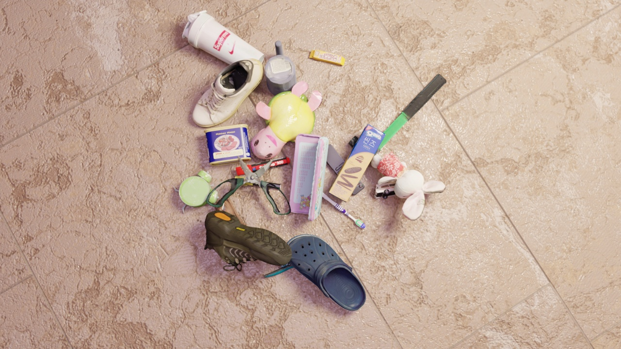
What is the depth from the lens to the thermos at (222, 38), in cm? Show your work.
Edge pixels: (194, 13), (261, 62)
Actual span parallel to the image plane ~ 22.3 cm
Span in pixels = sqrt((261 - 194)**2 + (62 - 13)**2) = 83 px
Focal length ~ 450 px
Depth = focal length * actual span / span in pixels = 450 * 22.3 / 83 = 120.9 cm
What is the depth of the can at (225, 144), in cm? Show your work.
Edge pixels: (207, 147), (249, 141)
Actual span parallel to the image plane ~ 11.2 cm
Span in pixels = sqrt((249 - 207)**2 + (147 - 141)**2) = 42 px
Depth = focal length * actual span / span in pixels = 450 * 11.2 / 42 = 120.0 cm
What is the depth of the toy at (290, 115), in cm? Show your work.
Edge pixels: (250, 142), (321, 95)
Actual span parallel to the image plane ~ 22.6 cm
Span in pixels = sqrt((321 - 250)**2 + (142 - 95)**2) = 85 px
Depth = focal length * actual span / span in pixels = 450 * 22.6 / 85 = 119.6 cm
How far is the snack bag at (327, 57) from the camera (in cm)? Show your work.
Edge pixels: (309, 53), (344, 61)
Actual span parallel to the image plane ~ 10.1 cm
Span in pixels = sqrt((344 - 309)**2 + (61 - 53)**2) = 36 px
Depth = focal length * actual span / span in pixels = 450 * 10.1 / 36 = 126.2 cm
